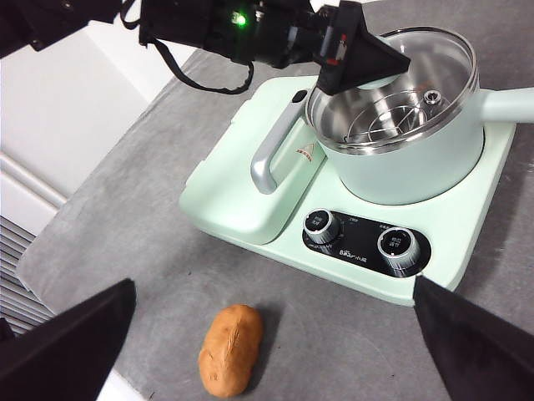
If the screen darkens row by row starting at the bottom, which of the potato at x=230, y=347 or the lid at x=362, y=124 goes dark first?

The potato.

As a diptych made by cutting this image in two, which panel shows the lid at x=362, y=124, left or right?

Right.

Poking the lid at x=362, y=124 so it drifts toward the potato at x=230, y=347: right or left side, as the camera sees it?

Right.

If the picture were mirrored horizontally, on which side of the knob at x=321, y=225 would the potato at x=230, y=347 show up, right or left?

Right.

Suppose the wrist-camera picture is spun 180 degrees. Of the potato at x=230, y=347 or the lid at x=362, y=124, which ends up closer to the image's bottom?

The lid.

